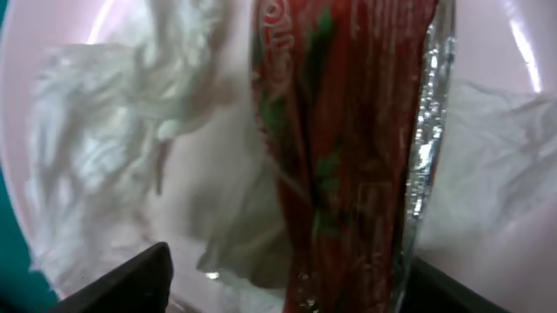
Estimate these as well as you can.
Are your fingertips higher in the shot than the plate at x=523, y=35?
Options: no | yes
no
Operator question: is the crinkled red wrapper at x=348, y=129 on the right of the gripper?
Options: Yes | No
Yes
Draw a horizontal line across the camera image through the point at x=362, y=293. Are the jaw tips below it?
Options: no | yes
no
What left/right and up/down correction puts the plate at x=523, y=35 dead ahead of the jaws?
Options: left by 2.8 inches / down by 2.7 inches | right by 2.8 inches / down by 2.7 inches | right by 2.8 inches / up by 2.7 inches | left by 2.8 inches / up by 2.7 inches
right by 2.8 inches / up by 2.7 inches
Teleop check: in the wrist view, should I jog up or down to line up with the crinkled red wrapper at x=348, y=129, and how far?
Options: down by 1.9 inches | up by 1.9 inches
up by 1.9 inches
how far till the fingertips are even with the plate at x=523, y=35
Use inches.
0.6 inches
